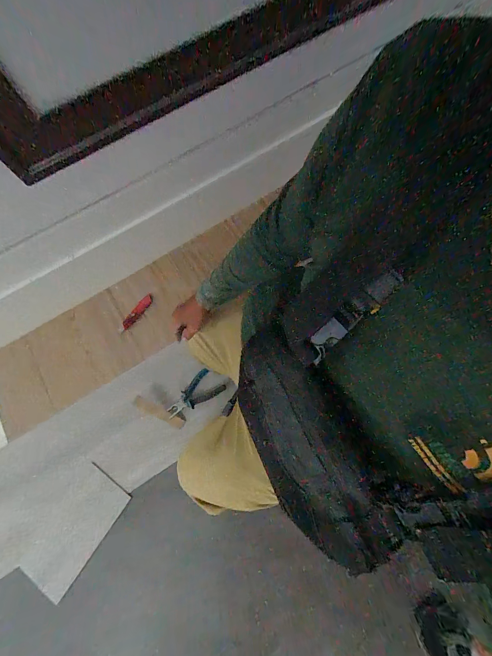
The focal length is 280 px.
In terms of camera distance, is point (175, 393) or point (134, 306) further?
point (134, 306)

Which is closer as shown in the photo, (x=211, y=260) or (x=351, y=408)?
(x=351, y=408)

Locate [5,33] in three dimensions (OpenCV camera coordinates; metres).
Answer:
(-0.310, -0.379, 0.359)

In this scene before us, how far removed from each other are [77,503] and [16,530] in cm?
17.7

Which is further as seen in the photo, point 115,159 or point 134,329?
point 134,329

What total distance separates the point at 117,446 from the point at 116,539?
22.6 cm

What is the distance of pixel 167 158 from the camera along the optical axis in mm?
650

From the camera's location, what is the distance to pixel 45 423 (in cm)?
82.1

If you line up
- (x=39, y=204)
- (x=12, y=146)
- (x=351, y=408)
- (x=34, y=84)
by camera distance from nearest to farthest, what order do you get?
(x=351, y=408)
(x=34, y=84)
(x=12, y=146)
(x=39, y=204)

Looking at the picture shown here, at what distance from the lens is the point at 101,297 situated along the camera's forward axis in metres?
0.876

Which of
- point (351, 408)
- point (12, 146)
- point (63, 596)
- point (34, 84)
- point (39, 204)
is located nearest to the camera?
point (351, 408)

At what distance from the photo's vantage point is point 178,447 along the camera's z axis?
31.24 inches

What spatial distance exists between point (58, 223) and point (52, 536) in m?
0.827

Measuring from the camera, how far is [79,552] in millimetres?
737

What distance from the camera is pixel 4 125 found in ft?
1.577

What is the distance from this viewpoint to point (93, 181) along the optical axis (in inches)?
24.79

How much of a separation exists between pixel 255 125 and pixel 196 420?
0.797m

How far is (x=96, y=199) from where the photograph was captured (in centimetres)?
67.5

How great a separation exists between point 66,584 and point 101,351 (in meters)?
0.604

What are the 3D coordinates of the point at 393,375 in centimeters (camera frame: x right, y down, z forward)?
(17.3, 5.5, 32.8)

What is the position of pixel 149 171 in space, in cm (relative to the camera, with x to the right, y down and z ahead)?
(-22.7, -37.0, 65.7)

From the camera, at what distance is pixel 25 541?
0.759 meters

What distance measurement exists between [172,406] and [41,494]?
44.9cm
